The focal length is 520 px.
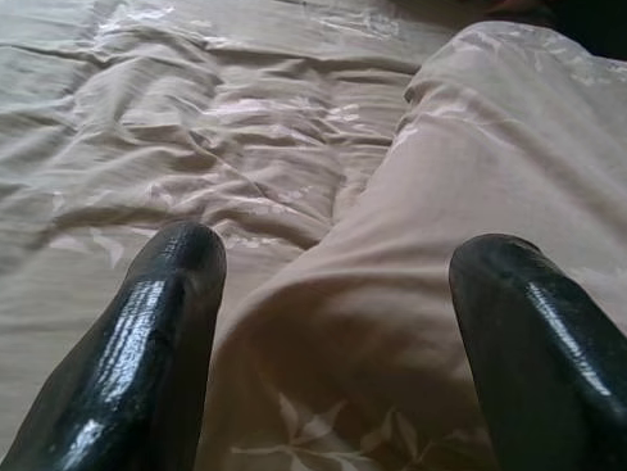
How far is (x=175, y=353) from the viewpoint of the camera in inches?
2.55

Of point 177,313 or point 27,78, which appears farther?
point 27,78

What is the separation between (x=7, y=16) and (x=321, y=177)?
1.393 feet

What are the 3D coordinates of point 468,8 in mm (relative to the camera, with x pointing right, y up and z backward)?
(267, 390, -890)

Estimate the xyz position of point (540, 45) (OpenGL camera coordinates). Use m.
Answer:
(0.258, 0.216, -0.590)

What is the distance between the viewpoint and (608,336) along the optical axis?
0.067 m

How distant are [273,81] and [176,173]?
21.4 cm

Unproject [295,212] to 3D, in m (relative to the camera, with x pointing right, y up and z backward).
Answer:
(-0.017, 0.021, -0.479)

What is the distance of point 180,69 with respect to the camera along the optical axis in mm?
598

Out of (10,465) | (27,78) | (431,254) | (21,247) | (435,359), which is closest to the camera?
(10,465)

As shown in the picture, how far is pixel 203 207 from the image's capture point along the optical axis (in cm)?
45.6

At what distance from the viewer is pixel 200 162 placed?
495mm

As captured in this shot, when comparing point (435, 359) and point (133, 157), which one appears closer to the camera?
point (435, 359)

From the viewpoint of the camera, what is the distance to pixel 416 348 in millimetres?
281

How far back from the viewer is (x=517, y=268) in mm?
83

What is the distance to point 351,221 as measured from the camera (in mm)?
379

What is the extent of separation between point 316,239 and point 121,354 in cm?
39.9

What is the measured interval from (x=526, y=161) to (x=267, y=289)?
0.254m

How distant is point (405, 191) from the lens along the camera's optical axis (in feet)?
1.252

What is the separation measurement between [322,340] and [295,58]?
47.9 centimetres

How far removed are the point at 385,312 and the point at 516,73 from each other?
36.6 cm

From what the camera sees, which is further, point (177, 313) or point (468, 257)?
point (468, 257)

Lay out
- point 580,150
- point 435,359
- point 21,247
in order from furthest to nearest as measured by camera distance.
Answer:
point 580,150, point 21,247, point 435,359
